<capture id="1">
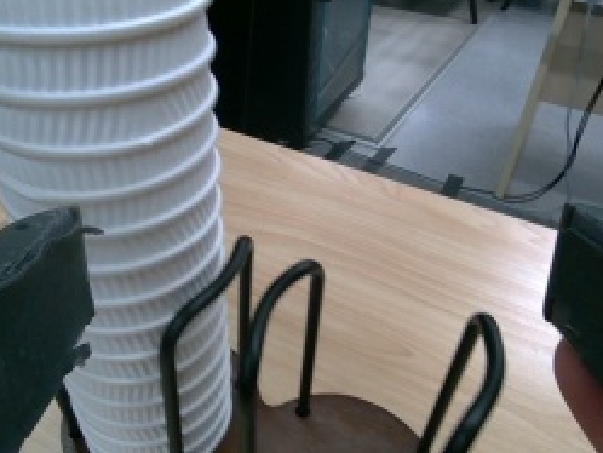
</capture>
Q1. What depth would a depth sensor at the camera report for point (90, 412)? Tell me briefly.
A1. Roughly 23.1 centimeters.

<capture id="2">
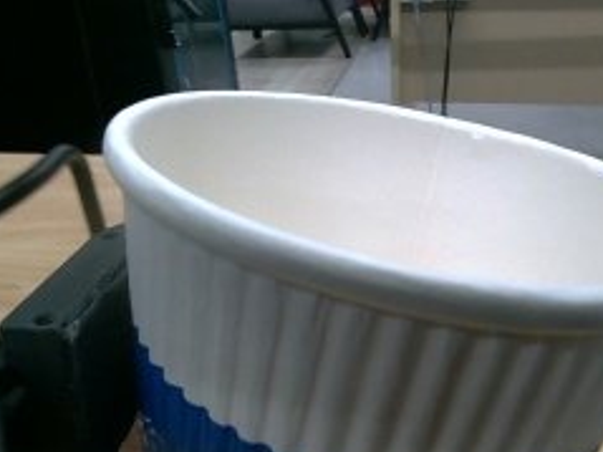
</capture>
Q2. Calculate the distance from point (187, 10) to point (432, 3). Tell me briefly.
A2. Around 64.4 centimeters.

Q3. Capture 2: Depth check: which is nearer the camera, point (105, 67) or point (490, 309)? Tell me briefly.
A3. Going with point (490, 309).

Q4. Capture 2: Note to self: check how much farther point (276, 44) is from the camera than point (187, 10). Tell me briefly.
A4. It's 210.9 centimeters farther away.

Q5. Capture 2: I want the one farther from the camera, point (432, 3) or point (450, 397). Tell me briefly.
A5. The farther one is point (432, 3).

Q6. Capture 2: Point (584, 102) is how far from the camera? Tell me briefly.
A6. About 136.5 centimeters from the camera.

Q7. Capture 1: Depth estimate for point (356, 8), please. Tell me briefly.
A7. Somewhere near 179.4 centimeters.

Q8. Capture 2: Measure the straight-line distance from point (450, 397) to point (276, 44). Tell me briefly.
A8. Best guess: 373.6 centimeters.

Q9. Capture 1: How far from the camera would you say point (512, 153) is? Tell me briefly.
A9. About 155.8 centimeters from the camera.

